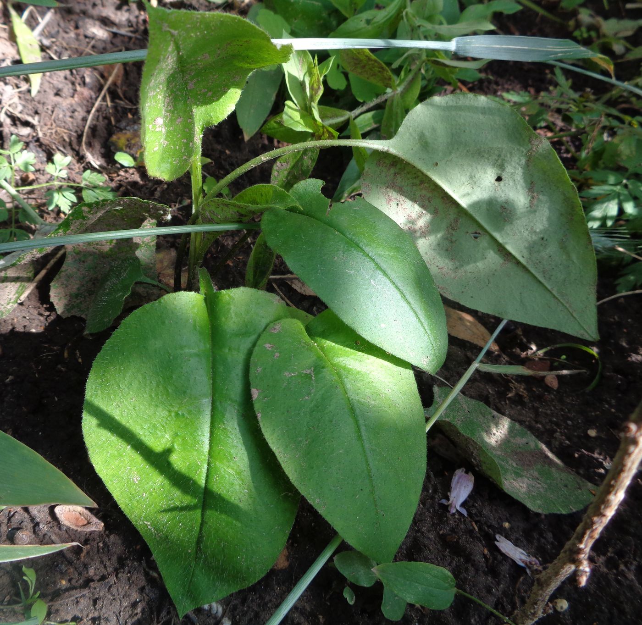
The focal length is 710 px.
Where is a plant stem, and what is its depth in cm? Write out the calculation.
Position in the image: (298, 149)
Opposite edges: (208, 194), (384, 141)
Size in pixels = √((384 - 208)² + (194 - 141)²) = 184 px
Physical size ≈ 7.2 cm
Distance from the camera = focal length × physical size / size in pixels = 710 × 7.2 / 184 = 27.8 cm
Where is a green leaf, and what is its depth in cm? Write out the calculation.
Position in the image: (190, 439)
Opposite edges: (168, 295), (213, 599)
Size in pixels = √((213 - 168)² + (599 - 295)²) = 307 px
Physical size ≈ 10.4 cm
Distance from the camera = focal length × physical size / size in pixels = 710 × 10.4 / 307 = 24.1 cm
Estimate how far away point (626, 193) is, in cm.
34.5
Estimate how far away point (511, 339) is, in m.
0.350
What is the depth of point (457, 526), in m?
0.278
